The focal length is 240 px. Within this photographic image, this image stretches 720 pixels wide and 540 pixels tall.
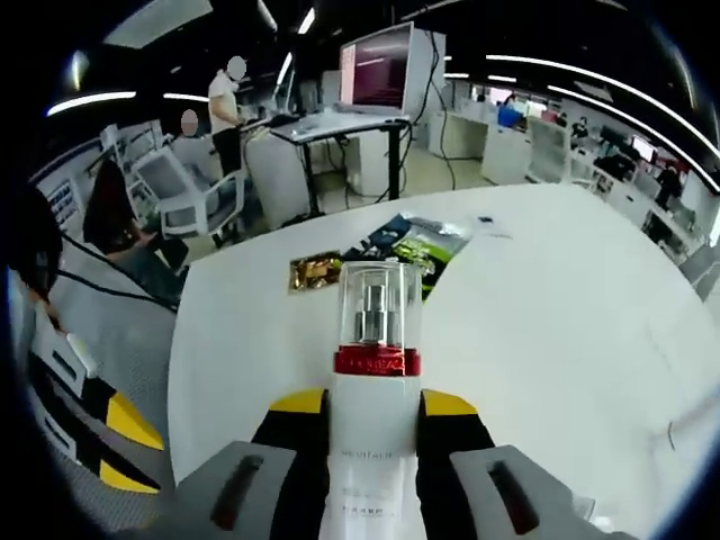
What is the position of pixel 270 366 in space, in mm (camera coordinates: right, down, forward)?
(-89, 72, 181)

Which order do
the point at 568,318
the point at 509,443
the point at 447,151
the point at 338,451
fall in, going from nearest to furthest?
the point at 338,451
the point at 509,443
the point at 568,318
the point at 447,151

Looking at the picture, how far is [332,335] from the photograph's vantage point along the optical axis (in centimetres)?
20.5

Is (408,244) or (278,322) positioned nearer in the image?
(278,322)

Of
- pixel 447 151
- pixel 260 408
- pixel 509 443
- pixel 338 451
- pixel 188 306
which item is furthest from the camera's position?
pixel 447 151

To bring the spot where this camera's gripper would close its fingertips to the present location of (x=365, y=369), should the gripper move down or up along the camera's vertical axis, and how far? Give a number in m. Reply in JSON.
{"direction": "up", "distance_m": 0.022}

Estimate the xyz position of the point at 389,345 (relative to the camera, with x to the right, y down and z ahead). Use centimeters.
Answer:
(0.6, 2.5, 9.0)

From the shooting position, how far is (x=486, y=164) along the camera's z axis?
2.305 m

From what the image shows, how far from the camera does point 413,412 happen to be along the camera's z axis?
84mm

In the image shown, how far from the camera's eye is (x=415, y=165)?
2755mm

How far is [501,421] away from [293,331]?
0.194m

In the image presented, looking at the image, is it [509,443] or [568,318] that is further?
[568,318]

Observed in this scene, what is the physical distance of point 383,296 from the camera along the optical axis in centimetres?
9.7

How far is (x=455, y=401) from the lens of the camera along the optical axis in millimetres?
88

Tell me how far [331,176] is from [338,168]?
0.119m

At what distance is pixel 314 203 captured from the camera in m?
1.392

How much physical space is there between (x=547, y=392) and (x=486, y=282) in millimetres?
137

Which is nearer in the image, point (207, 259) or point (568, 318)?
point (568, 318)

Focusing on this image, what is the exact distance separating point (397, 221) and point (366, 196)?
159.2 cm

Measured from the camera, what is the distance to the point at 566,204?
437mm

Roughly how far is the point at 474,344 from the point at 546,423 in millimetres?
101

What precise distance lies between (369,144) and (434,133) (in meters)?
2.104

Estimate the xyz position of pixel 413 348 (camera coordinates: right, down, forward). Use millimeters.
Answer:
(16, 27, 92)

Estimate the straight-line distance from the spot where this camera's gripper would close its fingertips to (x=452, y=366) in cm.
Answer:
7.5

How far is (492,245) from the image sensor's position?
297 mm

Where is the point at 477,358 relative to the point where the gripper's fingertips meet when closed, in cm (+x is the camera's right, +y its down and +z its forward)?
(7.6, 1.0, 5.5)

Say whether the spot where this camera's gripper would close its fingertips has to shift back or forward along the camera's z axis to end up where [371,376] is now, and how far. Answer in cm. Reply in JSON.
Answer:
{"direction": "back", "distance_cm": 4.2}
